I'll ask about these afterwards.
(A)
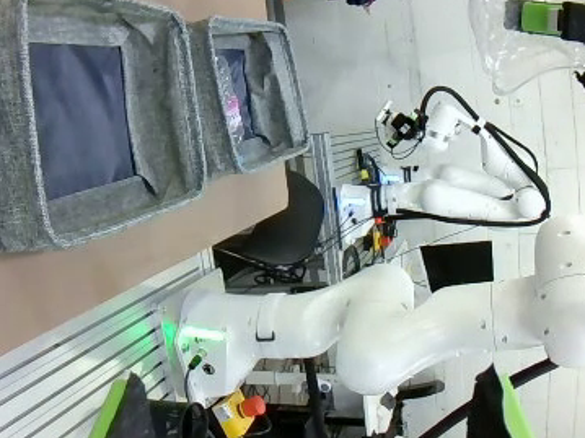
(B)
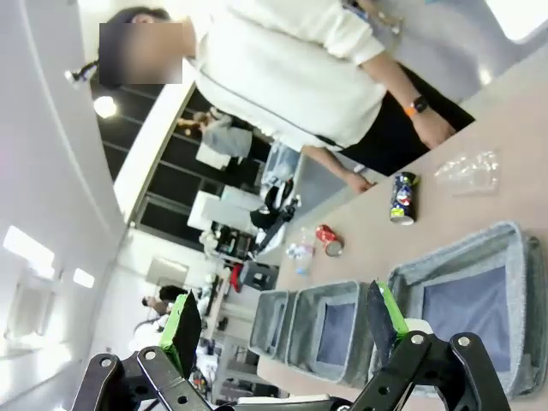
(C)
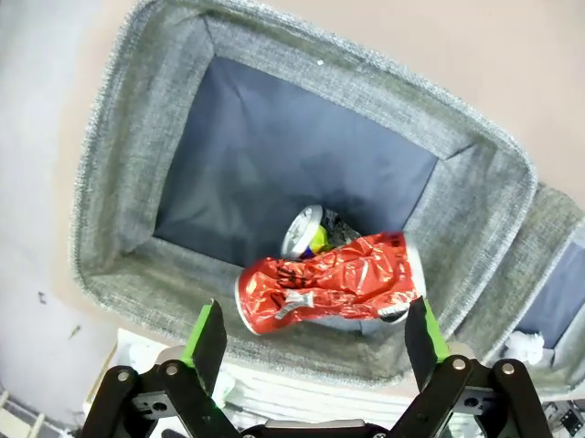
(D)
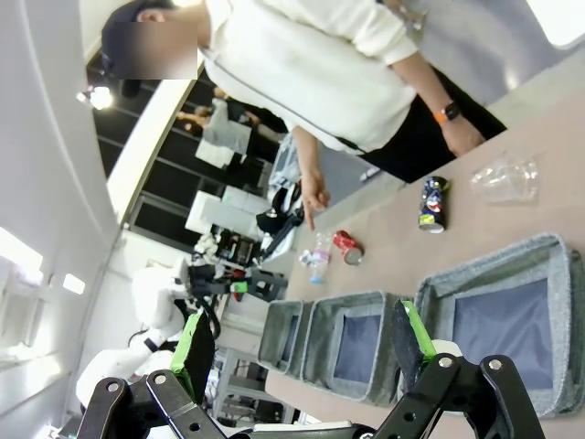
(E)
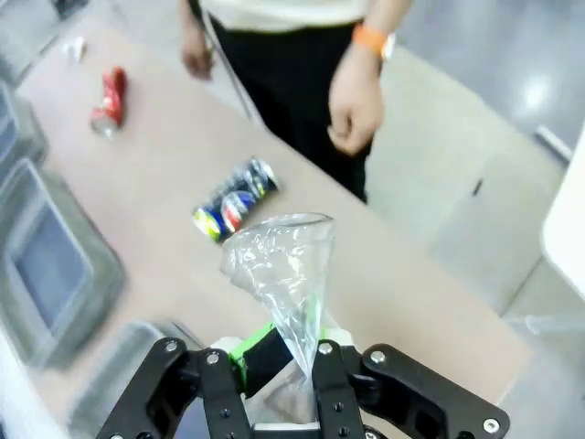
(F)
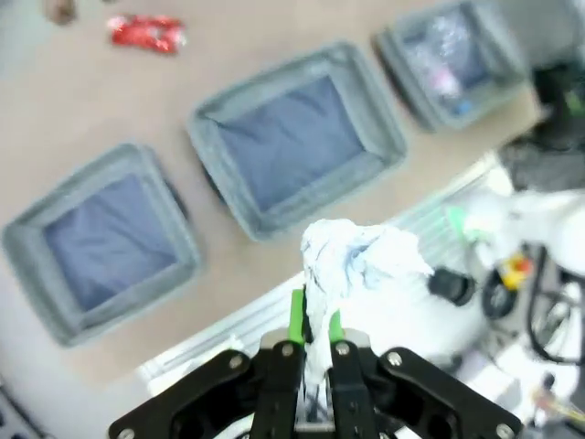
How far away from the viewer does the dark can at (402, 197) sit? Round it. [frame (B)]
62 centimetres
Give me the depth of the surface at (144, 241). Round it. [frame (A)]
70 centimetres
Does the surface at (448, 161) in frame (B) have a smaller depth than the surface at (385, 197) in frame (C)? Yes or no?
no
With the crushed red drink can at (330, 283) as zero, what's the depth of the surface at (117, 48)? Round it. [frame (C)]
-8 centimetres
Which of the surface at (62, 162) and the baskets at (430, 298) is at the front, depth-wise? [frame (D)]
the baskets at (430, 298)
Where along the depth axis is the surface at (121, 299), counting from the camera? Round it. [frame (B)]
497 centimetres
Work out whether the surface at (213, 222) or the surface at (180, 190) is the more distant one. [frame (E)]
the surface at (180, 190)
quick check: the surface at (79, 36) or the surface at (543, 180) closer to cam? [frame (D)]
the surface at (543, 180)
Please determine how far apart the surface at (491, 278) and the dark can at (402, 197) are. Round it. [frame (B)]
28 centimetres
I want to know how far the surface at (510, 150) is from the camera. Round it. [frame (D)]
51 centimetres
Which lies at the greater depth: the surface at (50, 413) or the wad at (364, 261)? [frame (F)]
the surface at (50, 413)
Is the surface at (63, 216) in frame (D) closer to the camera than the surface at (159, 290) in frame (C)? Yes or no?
no
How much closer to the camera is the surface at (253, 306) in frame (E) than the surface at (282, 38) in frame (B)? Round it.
24 centimetres
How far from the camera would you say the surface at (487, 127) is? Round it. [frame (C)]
17 centimetres
